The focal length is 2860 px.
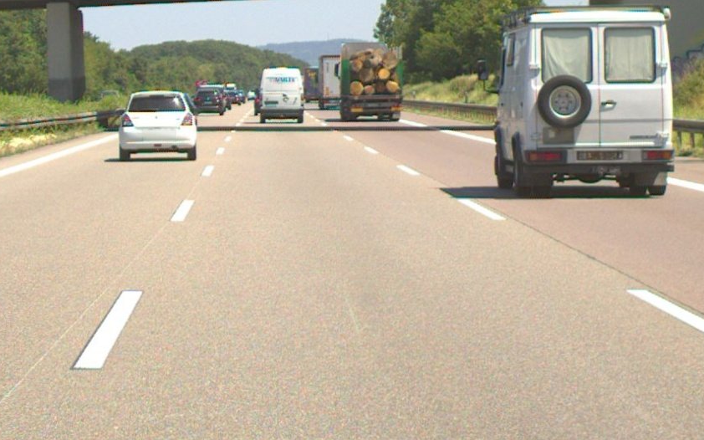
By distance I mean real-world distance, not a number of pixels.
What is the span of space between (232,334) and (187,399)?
3.74m

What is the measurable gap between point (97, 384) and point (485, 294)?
270 inches

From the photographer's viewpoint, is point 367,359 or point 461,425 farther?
point 367,359

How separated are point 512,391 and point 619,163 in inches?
959

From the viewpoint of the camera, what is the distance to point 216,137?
60.0m

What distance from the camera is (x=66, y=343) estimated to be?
17058 millimetres

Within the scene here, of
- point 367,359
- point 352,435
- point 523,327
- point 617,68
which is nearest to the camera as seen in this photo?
point 352,435

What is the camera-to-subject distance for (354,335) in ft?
58.0

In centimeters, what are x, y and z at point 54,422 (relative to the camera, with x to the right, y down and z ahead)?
(-136, 92, 1317)

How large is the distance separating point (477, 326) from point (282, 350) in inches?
81.2

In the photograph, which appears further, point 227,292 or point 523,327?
point 227,292

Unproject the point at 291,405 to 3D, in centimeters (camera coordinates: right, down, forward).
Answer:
(-29, 88, 1380)

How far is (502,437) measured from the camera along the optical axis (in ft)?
41.1

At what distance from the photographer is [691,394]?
14.3 metres

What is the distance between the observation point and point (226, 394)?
47.0 feet

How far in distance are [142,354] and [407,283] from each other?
6.11 meters

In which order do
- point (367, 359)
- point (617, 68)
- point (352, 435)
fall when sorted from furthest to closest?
point (617, 68)
point (367, 359)
point (352, 435)

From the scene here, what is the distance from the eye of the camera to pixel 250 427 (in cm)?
1289

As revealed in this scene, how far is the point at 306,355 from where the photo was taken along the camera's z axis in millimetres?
16424

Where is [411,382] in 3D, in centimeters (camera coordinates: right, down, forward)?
(31, 84, 1493)

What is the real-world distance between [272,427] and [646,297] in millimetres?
8404

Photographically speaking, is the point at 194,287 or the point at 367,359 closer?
the point at 367,359

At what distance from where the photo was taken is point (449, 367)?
15677 mm
